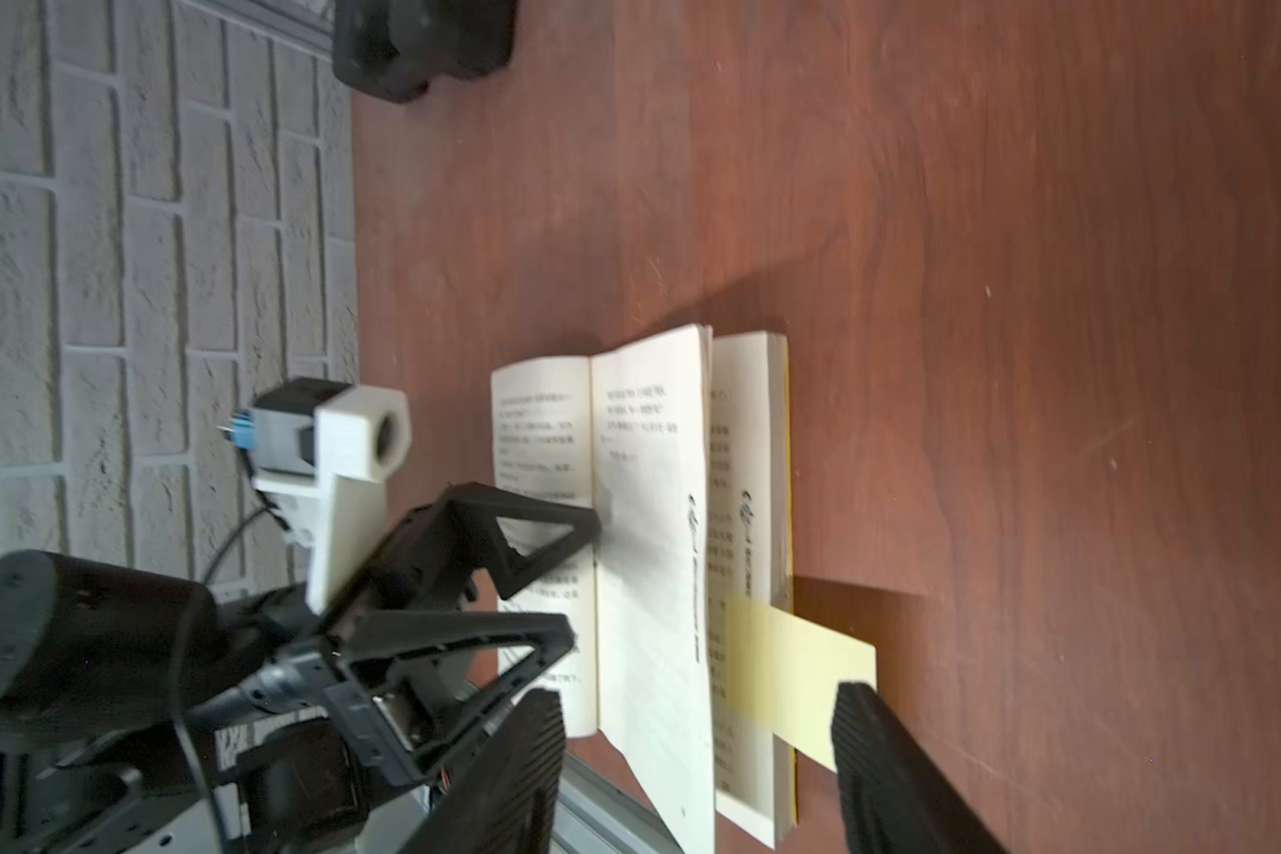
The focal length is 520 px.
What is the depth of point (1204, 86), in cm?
14.1
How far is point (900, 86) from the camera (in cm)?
19.4
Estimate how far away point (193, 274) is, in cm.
61.2
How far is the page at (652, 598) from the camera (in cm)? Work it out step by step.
Actual size ≈ 22.7 cm
Opposite edges: (651, 338), (653, 805)
Apparent size = √((653 - 651)² + (805 - 338)²) = 467 px
Depth = focal length · actual size / apparent size = 520 · 22.7 / 467 = 25.3 cm
